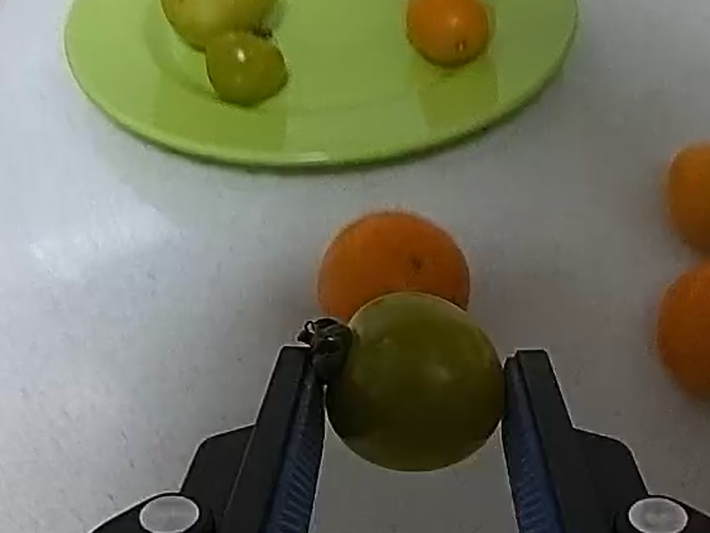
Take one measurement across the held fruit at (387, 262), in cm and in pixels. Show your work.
Real span ≈ 4.0 cm
Endpoints: (318, 269), (464, 255)
Span in pixels = √((464 − 318)² + (269 − 255)²) = 147 px
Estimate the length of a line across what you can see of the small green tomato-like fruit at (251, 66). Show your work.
Real span ≈ 2.9 cm
Endpoints: (208, 79), (282, 58)
Span in pixels = √((282 − 208)² + (79 − 58)²) = 77 px
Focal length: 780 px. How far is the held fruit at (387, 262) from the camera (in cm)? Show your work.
Depth = focal length × real span / span in pixels = 780 × 4.0 / 147 = 21.2 cm
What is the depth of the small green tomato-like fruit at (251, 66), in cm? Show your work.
Depth = focal length × real span / span in pixels = 780 × 2.9 / 77 = 29.4 cm
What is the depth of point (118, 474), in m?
0.189
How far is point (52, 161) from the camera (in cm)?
27.6
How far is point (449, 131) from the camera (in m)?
0.262
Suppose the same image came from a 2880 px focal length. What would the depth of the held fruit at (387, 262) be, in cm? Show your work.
Depth = focal length × real span / span in pixels = 2880 × 4.0 / 147 = 78.4 cm
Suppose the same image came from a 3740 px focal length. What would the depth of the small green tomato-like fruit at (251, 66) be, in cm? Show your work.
Depth = focal length × real span / span in pixels = 3740 × 2.9 / 77 = 140.9 cm
